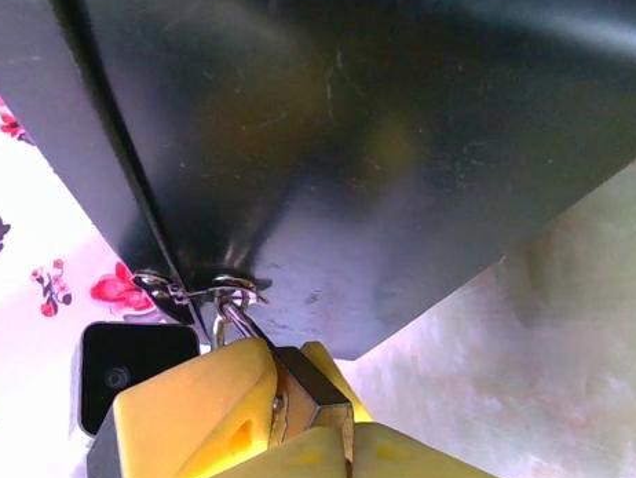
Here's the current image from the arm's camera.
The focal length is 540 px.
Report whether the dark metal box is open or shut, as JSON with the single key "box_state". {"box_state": "shut"}
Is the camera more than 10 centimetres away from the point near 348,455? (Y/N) N
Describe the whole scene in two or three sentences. Yellow gripper fingers are around a padlock that hangs from the metal fittings of a dark, scratched metal box. A small device with a black front and a round lens sits to the left, on a white surface with red and pink flower patterns. A pale, mottled surface is visible on the right.
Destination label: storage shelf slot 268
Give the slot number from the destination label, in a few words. Slot 268
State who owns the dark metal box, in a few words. Can't tell from the photo.
